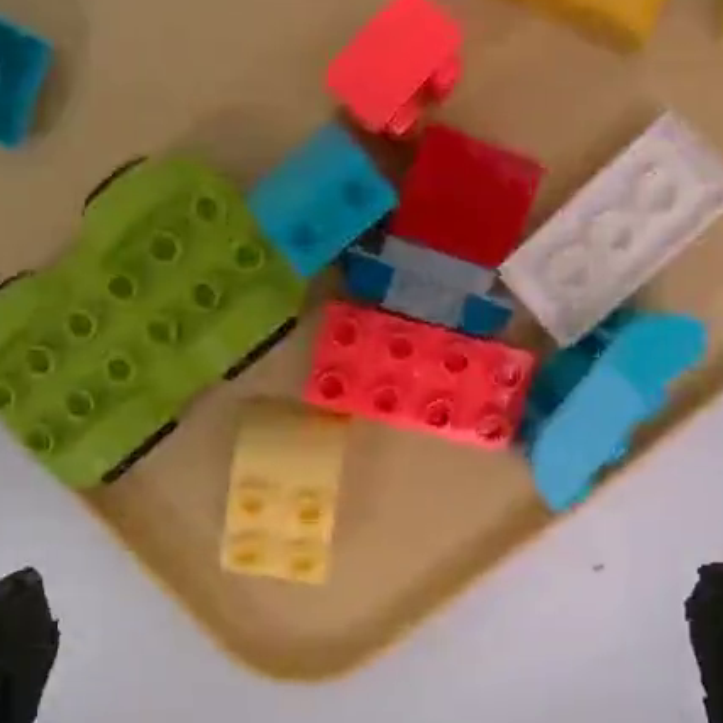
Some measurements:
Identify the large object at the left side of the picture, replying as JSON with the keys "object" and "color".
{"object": "toy vehicle base with studs", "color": "green"}
Need to know how long the yellow block at (283, 502) is before moving on. (in inches)
2.1
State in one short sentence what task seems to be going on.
The gripper seems to be picking up or sorting toy building bricks.
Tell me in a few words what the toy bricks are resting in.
a tan tray
